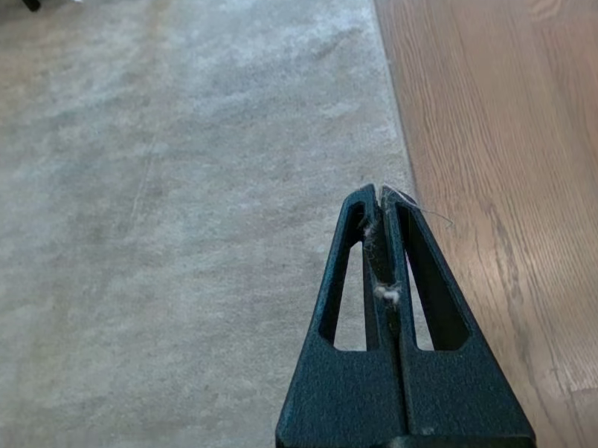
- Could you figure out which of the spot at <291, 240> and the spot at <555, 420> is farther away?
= spot at <291, 240>
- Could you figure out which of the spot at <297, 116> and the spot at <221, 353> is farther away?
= spot at <297, 116>
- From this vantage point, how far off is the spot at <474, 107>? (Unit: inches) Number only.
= 31.4
